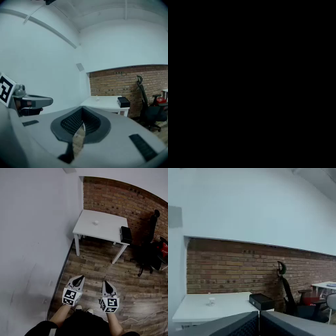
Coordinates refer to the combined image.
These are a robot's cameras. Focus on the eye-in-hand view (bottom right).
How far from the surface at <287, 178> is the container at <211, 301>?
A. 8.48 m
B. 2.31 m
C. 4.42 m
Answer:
B. 2.31 m
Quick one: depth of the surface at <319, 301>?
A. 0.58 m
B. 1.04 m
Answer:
B. 1.04 m
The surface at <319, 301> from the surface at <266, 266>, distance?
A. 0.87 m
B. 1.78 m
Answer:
A. 0.87 m
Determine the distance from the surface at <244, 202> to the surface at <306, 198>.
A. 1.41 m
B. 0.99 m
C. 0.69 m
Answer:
A. 1.41 m
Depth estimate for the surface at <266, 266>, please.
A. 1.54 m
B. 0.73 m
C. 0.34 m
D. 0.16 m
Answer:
A. 1.54 m
